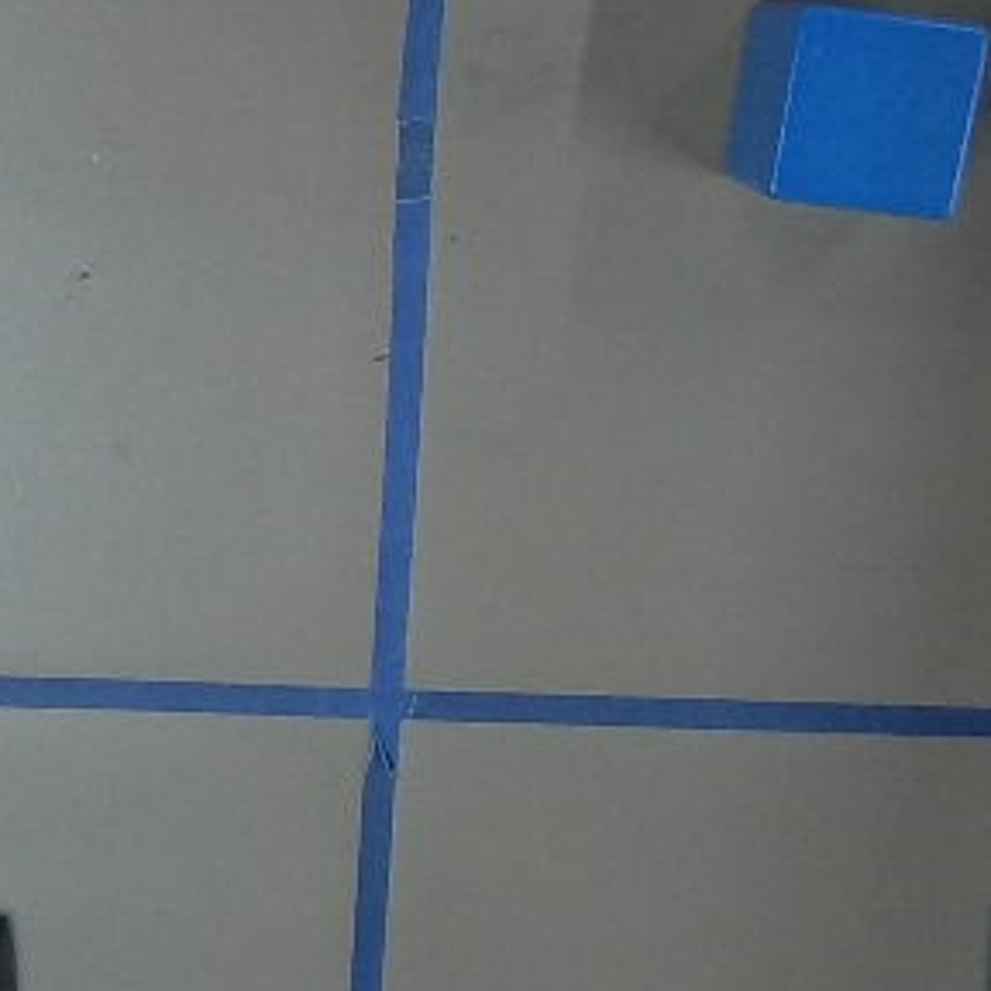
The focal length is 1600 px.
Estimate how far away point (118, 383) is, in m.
0.469
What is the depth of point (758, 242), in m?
0.463
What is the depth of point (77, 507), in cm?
47.7
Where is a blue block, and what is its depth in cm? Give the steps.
Location: (861, 98)
Edge pixels: (742, 94), (971, 124)
Size in the image = √((971 - 742)² + (124 - 94)²) = 231 px
True size ≈ 6.0 cm
Depth = focal length · true size / size in the image = 1600 · 6.0 / 231 = 41.6 cm
